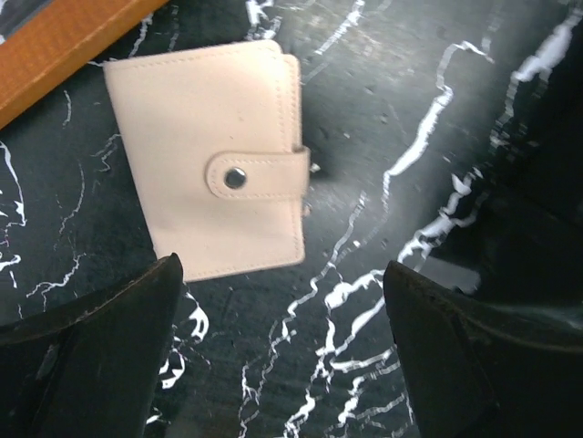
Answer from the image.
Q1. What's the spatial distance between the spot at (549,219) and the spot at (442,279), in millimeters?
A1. about 78 millimeters

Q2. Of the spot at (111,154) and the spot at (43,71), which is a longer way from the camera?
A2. the spot at (111,154)

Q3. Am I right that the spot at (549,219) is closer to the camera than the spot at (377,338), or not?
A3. yes

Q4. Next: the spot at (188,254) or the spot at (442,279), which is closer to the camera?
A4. the spot at (188,254)

